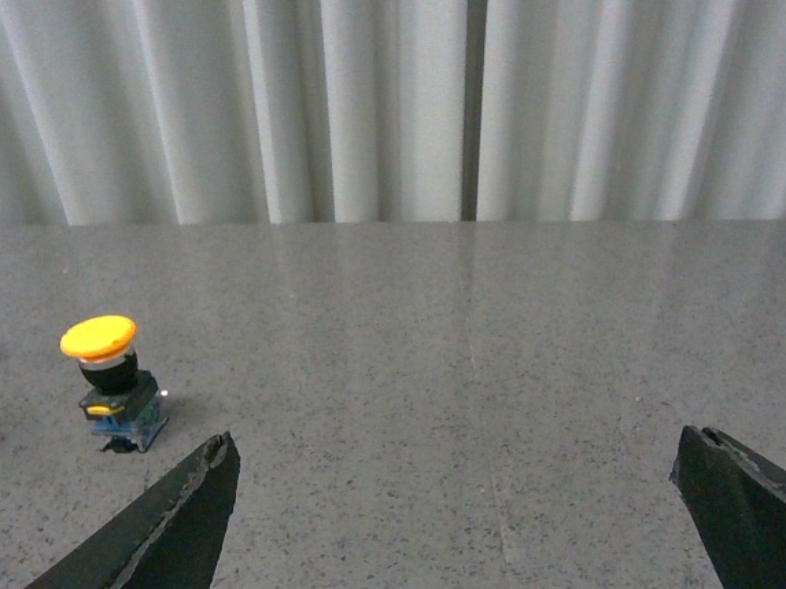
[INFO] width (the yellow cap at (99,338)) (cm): 3.7
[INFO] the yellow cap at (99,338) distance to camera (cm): 30.5
